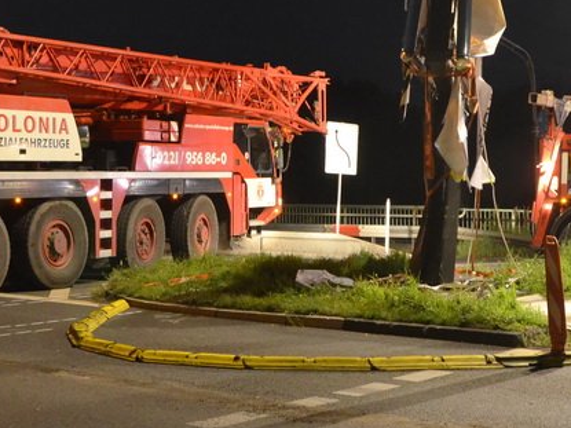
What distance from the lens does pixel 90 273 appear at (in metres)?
21.7

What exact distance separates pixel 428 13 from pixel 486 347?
196 inches

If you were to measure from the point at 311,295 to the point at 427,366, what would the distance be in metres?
3.75

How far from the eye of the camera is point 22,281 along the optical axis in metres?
18.1

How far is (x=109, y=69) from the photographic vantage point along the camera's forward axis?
62.2 ft

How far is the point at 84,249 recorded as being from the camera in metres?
18.6

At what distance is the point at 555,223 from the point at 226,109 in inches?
262

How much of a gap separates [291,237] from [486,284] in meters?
13.2

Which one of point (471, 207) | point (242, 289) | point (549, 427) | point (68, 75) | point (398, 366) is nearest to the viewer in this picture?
point (549, 427)

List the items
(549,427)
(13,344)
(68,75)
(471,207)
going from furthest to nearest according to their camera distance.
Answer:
1. (471,207)
2. (68,75)
3. (13,344)
4. (549,427)

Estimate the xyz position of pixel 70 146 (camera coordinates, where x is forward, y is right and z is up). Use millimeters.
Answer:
(18237, -3376, 1068)

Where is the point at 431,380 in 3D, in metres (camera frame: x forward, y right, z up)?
(9.70, 1.25, -1.42)

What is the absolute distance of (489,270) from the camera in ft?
55.1

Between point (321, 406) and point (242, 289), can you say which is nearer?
point (321, 406)

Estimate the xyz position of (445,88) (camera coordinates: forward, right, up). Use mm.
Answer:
(14417, 2038, 1599)

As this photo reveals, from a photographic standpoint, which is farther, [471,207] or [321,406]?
[471,207]

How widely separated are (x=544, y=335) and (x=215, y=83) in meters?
11.6

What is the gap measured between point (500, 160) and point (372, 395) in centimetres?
4319

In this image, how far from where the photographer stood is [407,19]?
1453cm

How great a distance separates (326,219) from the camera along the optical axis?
36.3 metres

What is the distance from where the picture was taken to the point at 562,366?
33.6 ft

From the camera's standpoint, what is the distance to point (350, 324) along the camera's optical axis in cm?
1278
